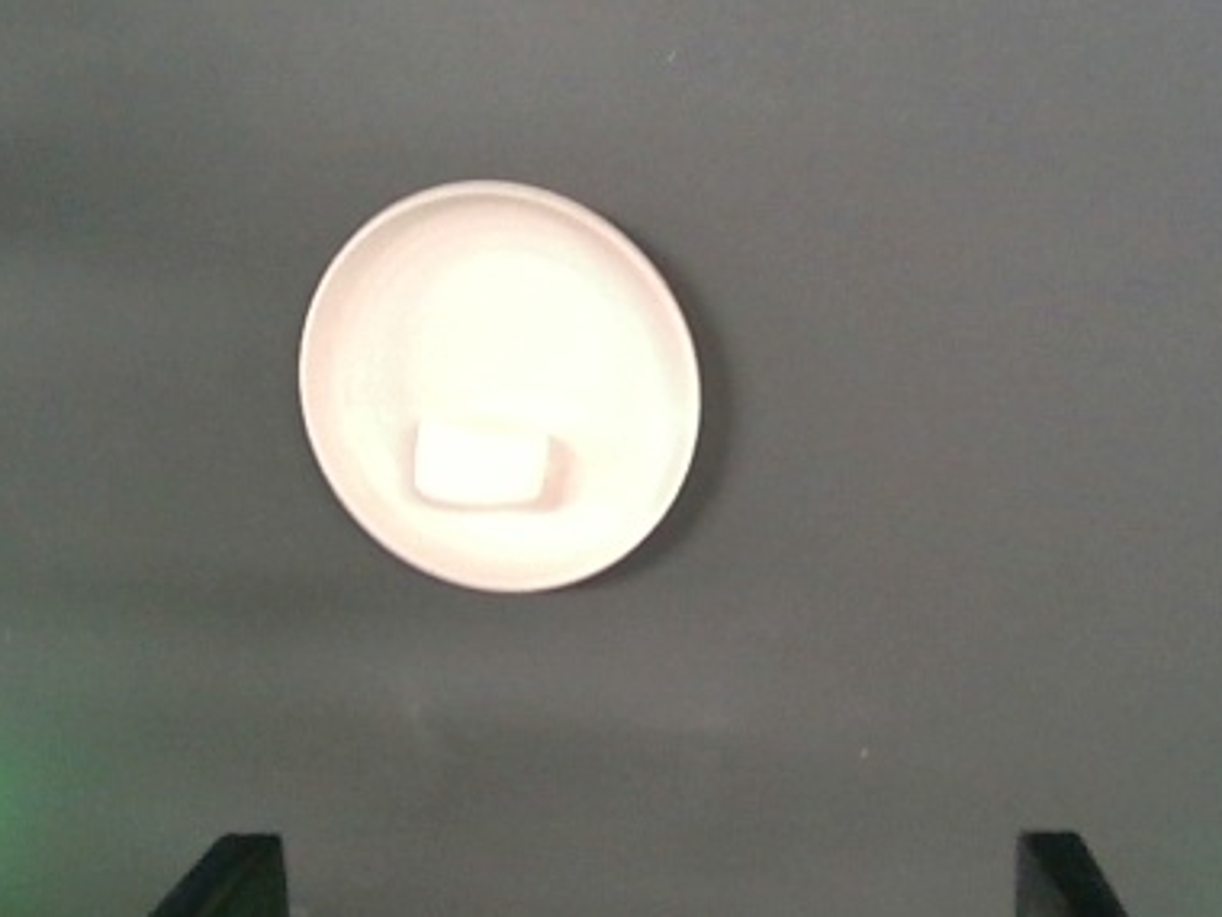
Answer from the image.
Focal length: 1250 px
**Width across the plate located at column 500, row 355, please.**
196 millimeters

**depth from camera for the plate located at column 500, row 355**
605 millimeters

